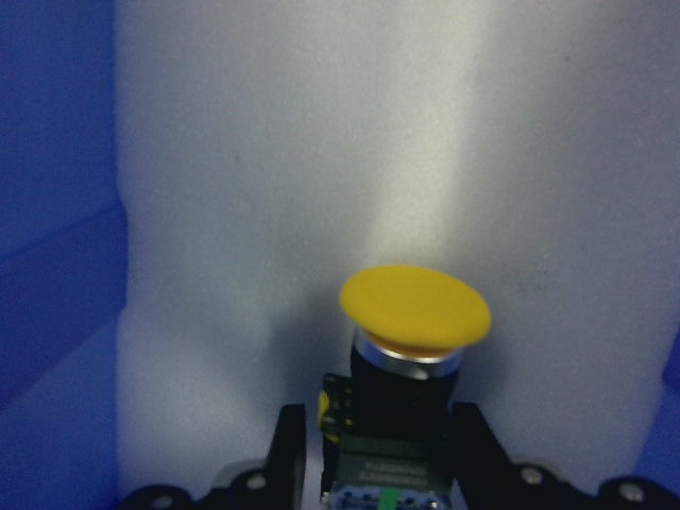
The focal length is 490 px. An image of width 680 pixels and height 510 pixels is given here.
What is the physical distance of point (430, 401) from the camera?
0.13 metres

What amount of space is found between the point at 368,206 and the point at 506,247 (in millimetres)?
43

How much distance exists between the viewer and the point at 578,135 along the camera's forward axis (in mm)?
139

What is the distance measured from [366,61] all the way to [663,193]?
0.308 ft

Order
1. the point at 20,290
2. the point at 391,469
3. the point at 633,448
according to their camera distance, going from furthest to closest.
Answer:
the point at 633,448 > the point at 391,469 > the point at 20,290

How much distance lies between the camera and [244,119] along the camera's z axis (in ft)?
0.46

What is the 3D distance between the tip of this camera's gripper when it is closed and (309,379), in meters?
0.03

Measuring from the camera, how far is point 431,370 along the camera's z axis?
0.400 feet

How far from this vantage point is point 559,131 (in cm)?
13.9

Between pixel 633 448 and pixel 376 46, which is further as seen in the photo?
pixel 633 448

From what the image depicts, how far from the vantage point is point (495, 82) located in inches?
5.33

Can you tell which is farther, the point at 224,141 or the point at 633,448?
the point at 633,448

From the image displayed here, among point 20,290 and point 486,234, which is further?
point 486,234

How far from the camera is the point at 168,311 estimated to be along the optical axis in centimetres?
15.6

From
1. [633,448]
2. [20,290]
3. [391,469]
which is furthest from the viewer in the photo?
[633,448]

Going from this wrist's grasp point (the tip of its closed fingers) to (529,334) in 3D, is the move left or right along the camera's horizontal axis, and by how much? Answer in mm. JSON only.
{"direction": "right", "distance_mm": 48}

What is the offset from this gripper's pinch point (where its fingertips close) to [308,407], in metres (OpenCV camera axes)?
(-0.023, -0.007, 0.005)

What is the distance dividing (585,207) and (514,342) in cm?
4.7

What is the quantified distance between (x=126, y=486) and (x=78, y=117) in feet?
0.42

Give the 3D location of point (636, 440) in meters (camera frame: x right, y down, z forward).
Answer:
(0.100, 0.063, 0.166)

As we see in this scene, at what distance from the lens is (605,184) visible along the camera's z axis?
0.14 m

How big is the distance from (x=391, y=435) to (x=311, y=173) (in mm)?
75

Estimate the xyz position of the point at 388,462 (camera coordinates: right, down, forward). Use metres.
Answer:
(0.012, 0.055, 0.131)

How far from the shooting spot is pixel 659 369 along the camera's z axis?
15.9 centimetres

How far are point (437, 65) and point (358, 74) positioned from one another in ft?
0.07

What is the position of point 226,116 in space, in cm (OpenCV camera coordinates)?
(-3.3, -3.9, 13.9)
